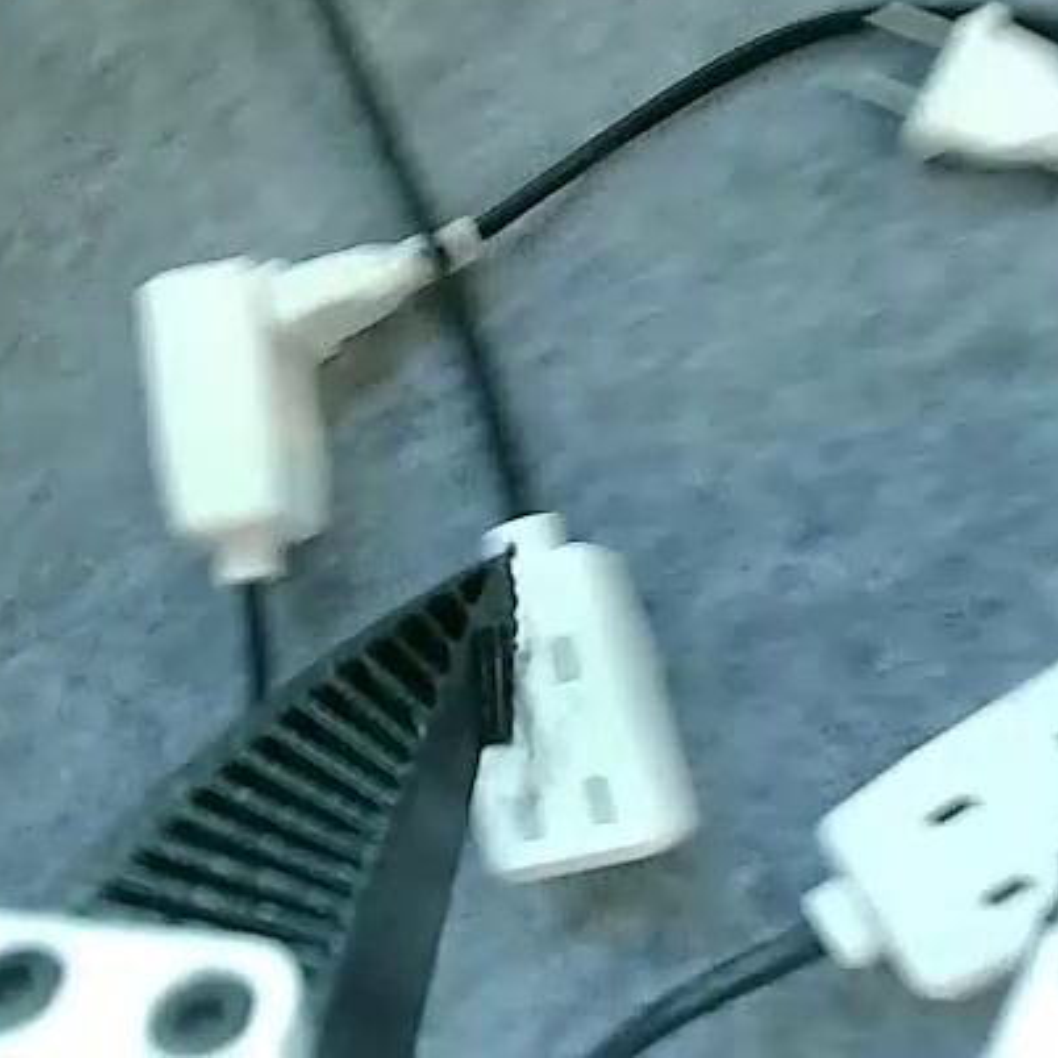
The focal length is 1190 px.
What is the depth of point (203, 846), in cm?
9.1
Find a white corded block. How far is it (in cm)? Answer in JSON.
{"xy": [580, 706], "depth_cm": 20.2}
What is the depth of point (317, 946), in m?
0.08
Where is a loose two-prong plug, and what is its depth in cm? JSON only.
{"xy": [1014, 96], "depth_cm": 21.6}
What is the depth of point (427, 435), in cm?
24.6
